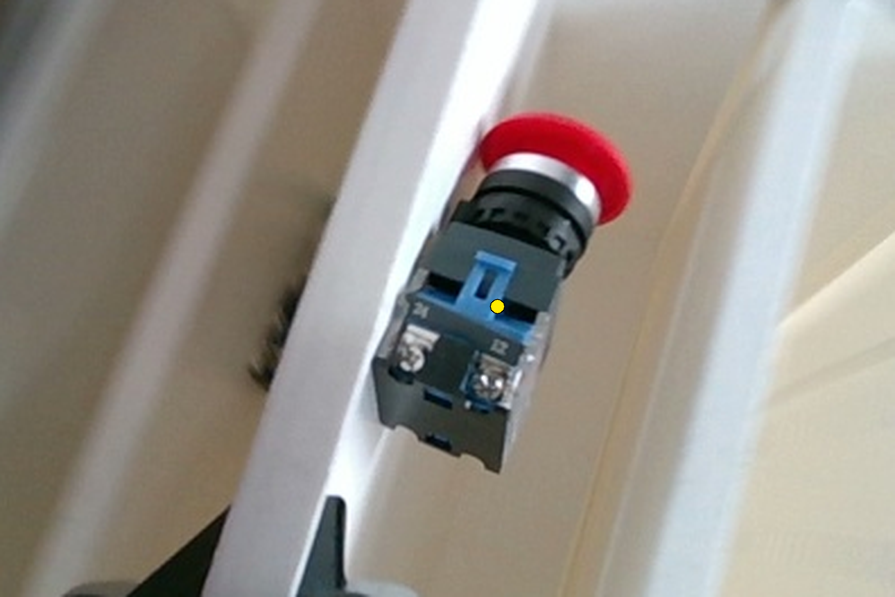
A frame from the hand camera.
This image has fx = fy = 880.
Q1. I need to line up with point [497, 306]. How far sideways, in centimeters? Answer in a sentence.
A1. It's 4.1 cm right.

